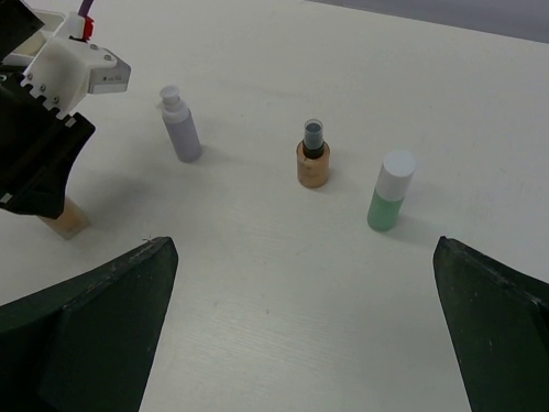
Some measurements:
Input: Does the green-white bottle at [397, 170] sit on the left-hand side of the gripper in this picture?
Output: No.
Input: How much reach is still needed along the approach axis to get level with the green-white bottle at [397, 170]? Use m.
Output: ~0.178 m.
